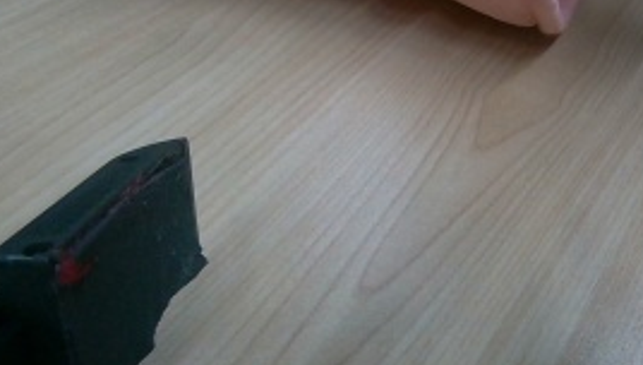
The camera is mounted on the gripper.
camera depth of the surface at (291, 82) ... 7.4 in.
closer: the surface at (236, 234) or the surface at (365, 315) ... The surface at (365, 315).
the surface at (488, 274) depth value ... 5.2 in.
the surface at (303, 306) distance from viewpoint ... 5.3 in.
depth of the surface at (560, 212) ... 5.5 in.
